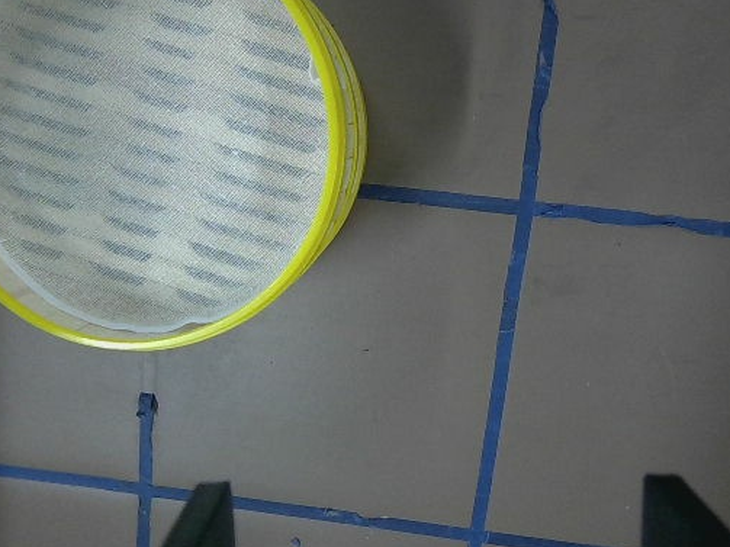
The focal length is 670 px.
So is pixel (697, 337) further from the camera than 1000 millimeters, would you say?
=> No.
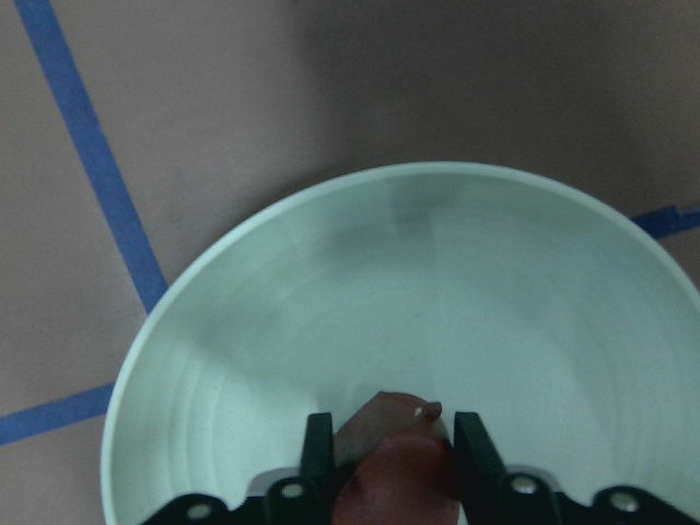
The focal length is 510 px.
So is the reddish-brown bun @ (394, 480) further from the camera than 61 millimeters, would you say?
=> Yes.
